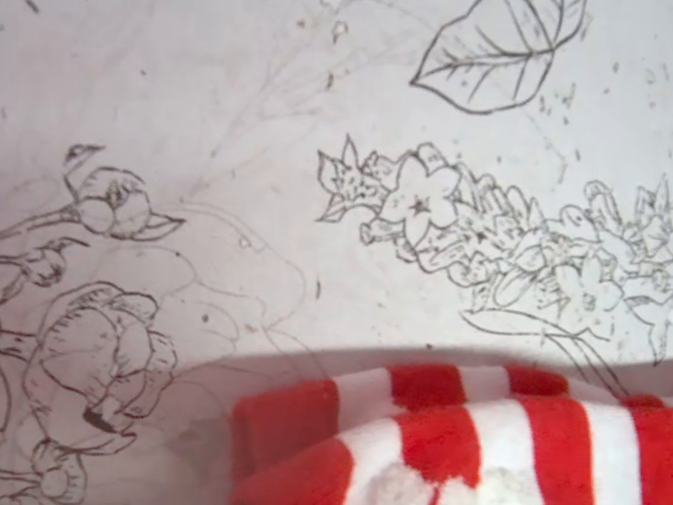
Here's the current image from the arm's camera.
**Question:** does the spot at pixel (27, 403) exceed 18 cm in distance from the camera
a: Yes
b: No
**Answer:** b

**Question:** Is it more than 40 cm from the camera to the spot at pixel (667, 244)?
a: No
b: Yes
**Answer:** a

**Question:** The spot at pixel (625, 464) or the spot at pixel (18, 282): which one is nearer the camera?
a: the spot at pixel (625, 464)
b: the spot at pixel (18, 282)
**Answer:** b

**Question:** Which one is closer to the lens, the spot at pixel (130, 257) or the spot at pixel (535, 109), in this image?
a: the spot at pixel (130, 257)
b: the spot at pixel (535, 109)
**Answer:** a

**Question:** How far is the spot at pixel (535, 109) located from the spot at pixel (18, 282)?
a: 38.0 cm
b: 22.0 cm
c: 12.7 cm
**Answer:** c

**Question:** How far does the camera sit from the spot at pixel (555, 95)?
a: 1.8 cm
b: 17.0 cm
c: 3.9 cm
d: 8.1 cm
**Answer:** b

